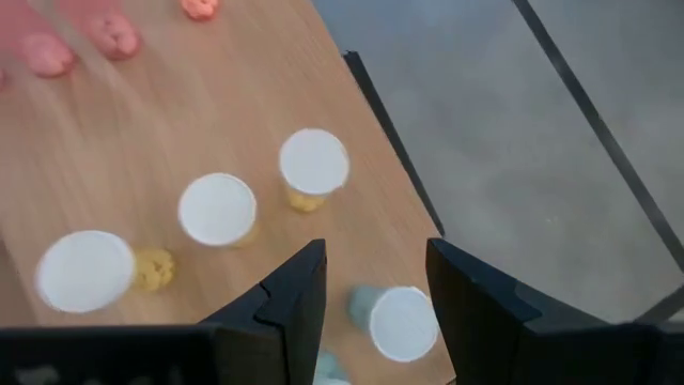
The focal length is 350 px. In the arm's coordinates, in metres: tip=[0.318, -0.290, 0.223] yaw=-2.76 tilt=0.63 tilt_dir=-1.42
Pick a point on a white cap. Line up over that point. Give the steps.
White cap: at (87, 266)
Spot straight below the gripper: (343, 265)
Error right in the image ≈ -0.094 m
Error up in the image ≈ -0.005 m
Image right, in the arm's axes = (cos(yaw), sin(yaw)) = (cos(-2.76), sin(-2.76)) = (-0.928, -0.372)
Image up, in the arm's axes = (-sin(yaw), cos(yaw)) = (0.372, -0.928)
Move = error right * image right + error up * image up = -0.094 * (-0.928, -0.372) + (-0.005) * (0.372, -0.928) = (0.085, 0.040) m
New position = tip + move = (0.318, -0.290) + (0.085, 0.040) = (0.403, -0.250) m
Distance to move = sqrt(0.085^2 + 0.040^2) = 0.094 m
Already lined up (within 0.02 m)? 0.094 >= 0.02, so no
